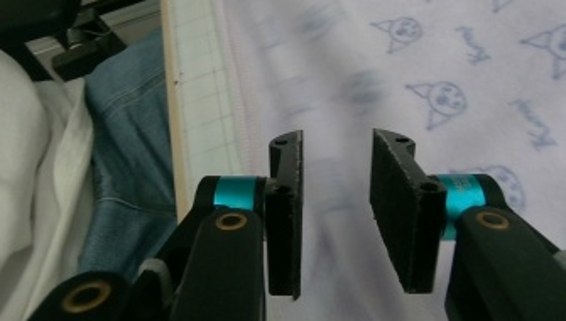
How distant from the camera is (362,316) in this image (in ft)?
0.495

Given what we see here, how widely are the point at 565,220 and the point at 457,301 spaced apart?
117mm

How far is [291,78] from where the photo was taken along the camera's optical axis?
222 mm

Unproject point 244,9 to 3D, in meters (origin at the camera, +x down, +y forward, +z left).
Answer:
(-0.110, 0.264, 0.028)

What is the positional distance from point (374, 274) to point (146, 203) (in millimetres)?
237

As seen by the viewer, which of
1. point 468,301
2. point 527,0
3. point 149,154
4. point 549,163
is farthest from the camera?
point 149,154

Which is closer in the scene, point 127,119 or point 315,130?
point 315,130

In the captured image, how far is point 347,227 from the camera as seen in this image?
169 millimetres

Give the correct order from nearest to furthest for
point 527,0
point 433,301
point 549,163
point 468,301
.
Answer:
1. point 468,301
2. point 433,301
3. point 549,163
4. point 527,0

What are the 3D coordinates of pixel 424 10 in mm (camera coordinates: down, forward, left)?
(-93, 222, -89)

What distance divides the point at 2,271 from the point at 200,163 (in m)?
0.172

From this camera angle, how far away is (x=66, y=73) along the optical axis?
1.079m

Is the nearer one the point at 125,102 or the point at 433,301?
the point at 433,301

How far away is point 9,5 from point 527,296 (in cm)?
53.7

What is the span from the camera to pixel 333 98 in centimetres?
20.7

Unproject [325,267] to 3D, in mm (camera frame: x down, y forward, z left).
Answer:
(47, 163, -19)

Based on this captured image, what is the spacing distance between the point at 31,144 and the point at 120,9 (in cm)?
125.9

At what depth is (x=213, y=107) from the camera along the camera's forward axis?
0.740 ft

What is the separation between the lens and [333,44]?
0.742 ft

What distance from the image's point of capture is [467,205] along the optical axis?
0.078 m

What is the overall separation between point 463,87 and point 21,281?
1.015ft

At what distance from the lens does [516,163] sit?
166 millimetres

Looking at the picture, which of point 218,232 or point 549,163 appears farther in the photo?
point 549,163
